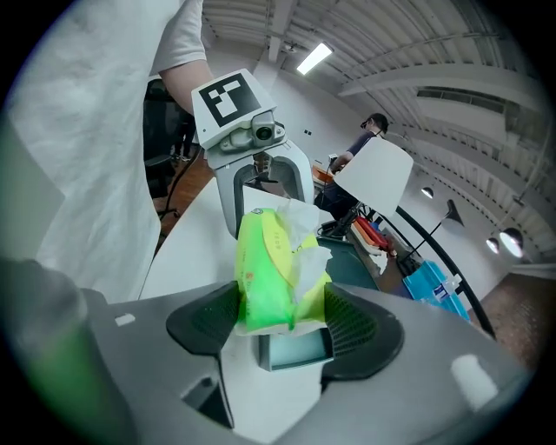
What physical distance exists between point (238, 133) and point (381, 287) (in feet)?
1.990

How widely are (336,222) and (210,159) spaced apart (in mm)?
456

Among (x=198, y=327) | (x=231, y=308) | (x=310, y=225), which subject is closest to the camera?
(x=198, y=327)

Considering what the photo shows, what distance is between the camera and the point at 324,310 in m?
0.083

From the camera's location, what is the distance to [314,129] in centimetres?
340.1

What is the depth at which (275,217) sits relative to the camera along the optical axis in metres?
0.116

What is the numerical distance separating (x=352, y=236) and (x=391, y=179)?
369mm

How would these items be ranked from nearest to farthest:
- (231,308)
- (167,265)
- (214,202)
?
(231,308), (167,265), (214,202)

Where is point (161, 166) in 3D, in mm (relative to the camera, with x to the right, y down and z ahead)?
(-716, -328, 611)

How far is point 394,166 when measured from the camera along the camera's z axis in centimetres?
25.5

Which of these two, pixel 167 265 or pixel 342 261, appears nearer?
pixel 167 265

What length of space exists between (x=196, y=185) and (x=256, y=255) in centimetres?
221.1

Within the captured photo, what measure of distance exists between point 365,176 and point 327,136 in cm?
422.3

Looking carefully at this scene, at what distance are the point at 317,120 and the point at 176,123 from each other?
153.03 inches

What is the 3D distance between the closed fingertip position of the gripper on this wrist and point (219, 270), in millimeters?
175

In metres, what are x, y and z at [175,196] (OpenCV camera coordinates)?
(-1.347, -0.302, 1.443)

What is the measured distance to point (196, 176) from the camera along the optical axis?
2.010 metres

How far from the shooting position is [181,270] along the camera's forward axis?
0.658 feet

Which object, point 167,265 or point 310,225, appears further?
point 167,265

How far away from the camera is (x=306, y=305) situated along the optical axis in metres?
0.079

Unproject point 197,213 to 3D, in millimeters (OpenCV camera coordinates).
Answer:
(-218, -18, 322)

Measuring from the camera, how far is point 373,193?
0.285 metres

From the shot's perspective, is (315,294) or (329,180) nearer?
(315,294)

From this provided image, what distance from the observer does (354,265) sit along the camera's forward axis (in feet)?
0.943

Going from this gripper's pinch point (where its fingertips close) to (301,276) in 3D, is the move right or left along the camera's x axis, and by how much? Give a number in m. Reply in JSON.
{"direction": "right", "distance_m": 0.023}

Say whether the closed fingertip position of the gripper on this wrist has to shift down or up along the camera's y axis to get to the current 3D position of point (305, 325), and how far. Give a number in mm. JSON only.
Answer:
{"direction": "down", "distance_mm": 26}

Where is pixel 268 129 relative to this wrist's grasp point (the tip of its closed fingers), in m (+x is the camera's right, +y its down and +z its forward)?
(-0.004, -0.151, 0.018)
